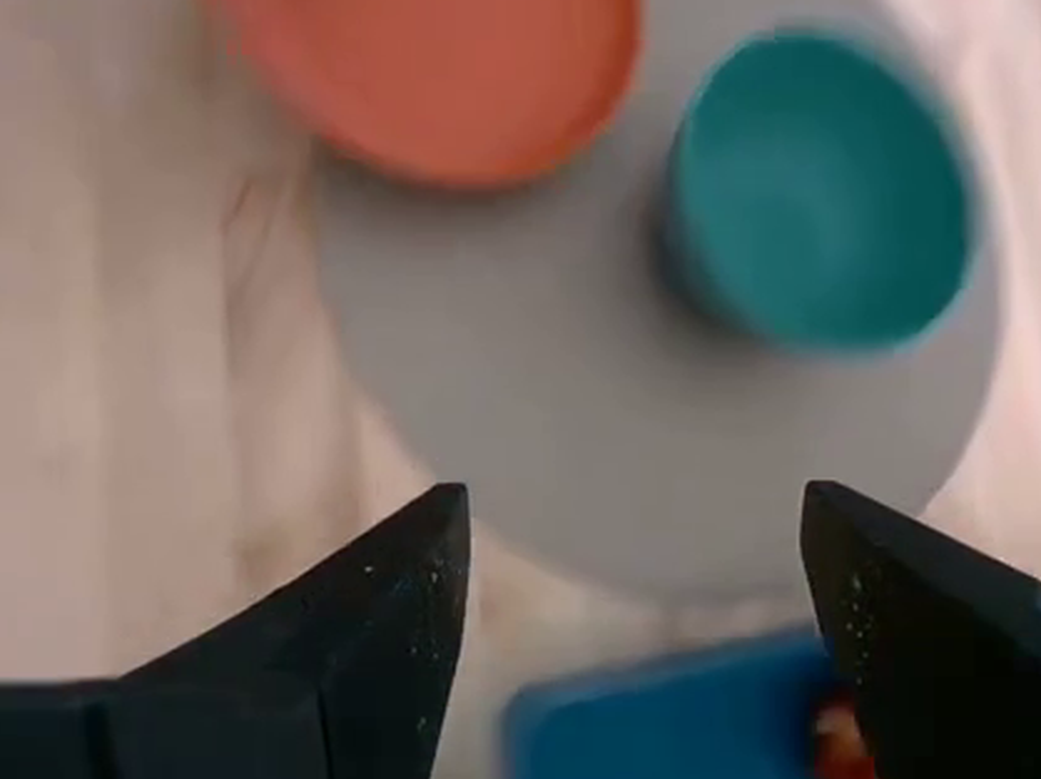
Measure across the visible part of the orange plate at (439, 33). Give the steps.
Real size ≈ 16.6 cm
Opposite edges: (250, 54), (636, 54)
Size in pixels = 636 − 250 = 386 px
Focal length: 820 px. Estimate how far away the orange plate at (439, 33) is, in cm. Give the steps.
Distance from the camera = focal length × real size ÷ size in pixels = 820 × 16.6 ÷ 386 = 35.3 cm
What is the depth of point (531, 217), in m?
0.376
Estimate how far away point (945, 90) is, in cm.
47.7
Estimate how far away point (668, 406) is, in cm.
38.2
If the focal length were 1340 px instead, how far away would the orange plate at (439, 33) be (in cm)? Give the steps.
Distance from the camera = focal length × real size ÷ size in pixels = 1340 × 16.6 ÷ 386 = 57.6 cm
